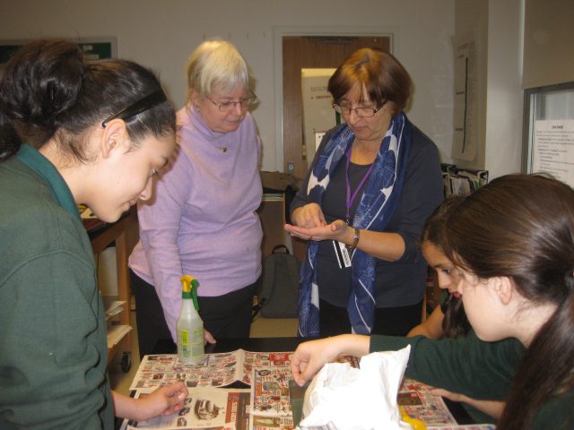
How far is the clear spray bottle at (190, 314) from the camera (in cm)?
120.9
